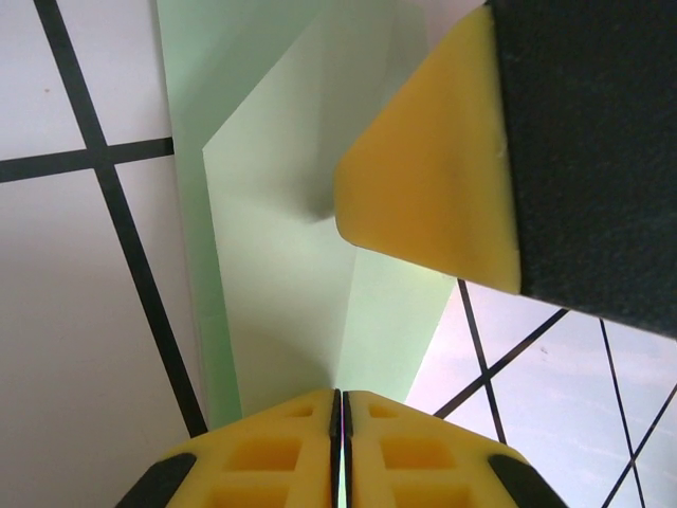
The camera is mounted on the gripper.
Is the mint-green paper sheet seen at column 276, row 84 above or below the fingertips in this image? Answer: Above.
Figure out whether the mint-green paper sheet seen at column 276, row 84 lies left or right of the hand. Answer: Left.
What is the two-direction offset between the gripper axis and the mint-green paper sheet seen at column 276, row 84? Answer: Left: 1.5 centimetres / up: 6.5 centimetres.
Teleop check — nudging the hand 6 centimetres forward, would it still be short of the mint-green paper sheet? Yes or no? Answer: No.
